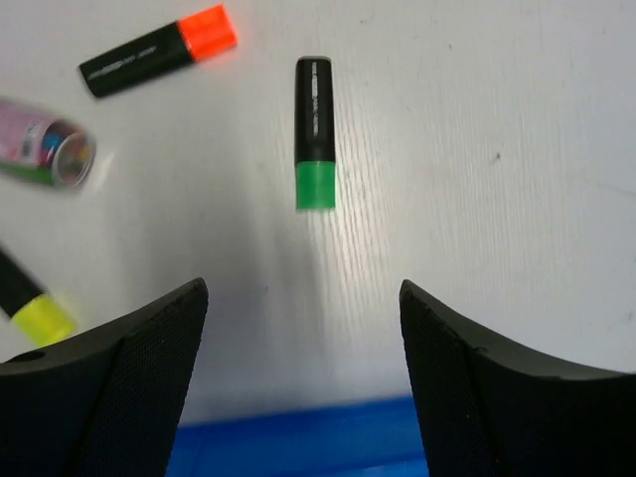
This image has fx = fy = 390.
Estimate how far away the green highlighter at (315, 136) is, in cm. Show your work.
Real span ≈ 10.4 cm
Endpoints: (315, 57), (315, 209)
Span in the image = 209 − 57 = 152 px
Distance from the camera = focal length × real span / span in the image = 390 × 10.4 / 152 = 26.7 cm
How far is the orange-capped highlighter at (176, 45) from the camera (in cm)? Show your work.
Real span ≈ 10.3 cm
Endpoints: (85, 82), (230, 24)
Span in the image = √((230 − 85)² + (82 − 24)²) = 156 px
Distance from the camera = focal length × real span / span in the image = 390 × 10.3 / 156 = 25.8 cm
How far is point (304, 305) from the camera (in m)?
0.291
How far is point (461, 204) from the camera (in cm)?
29.3
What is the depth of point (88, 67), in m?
0.253
